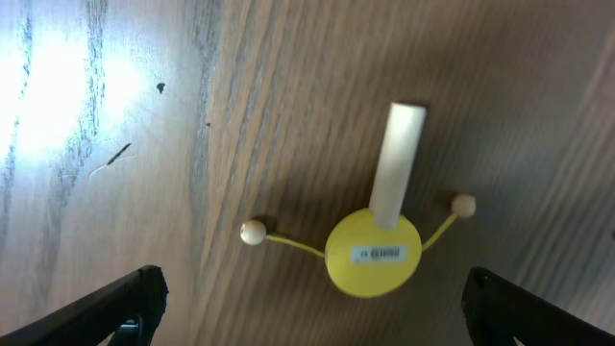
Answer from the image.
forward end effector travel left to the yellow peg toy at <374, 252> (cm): 5.3
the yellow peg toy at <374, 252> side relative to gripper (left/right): right
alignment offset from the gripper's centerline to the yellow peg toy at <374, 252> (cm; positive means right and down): 3.3, 3.2
